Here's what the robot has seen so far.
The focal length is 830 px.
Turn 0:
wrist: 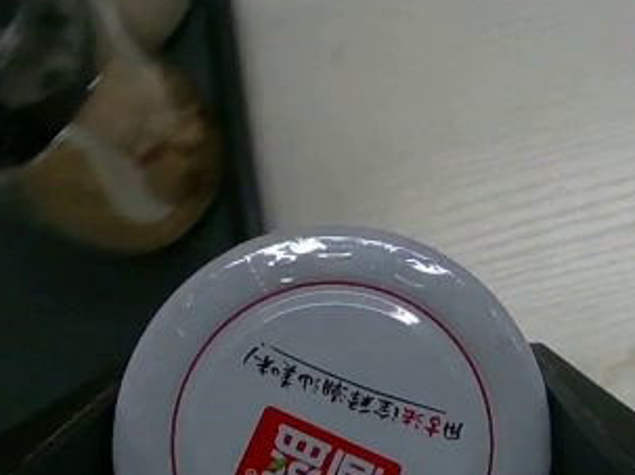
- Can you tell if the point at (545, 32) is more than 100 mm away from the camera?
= Yes
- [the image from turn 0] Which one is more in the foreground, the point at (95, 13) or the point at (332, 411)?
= point at (332, 411)
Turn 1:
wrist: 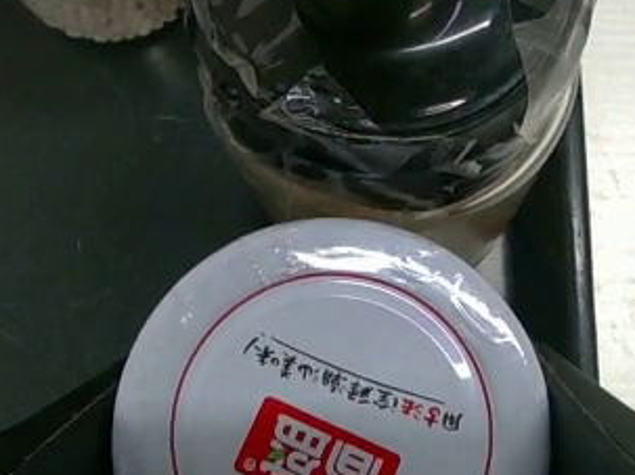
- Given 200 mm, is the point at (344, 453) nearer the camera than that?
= Yes
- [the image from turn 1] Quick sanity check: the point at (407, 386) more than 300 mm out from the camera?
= No
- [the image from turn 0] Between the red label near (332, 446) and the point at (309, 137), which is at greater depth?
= point at (309, 137)
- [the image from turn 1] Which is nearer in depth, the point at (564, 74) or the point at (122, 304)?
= point at (564, 74)
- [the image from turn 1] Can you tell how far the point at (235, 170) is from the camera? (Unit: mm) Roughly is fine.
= 221
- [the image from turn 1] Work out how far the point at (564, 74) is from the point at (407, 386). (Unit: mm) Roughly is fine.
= 48
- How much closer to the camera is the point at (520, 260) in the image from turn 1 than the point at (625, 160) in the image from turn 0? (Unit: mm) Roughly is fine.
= 46
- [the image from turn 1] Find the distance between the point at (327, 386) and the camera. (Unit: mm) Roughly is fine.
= 111
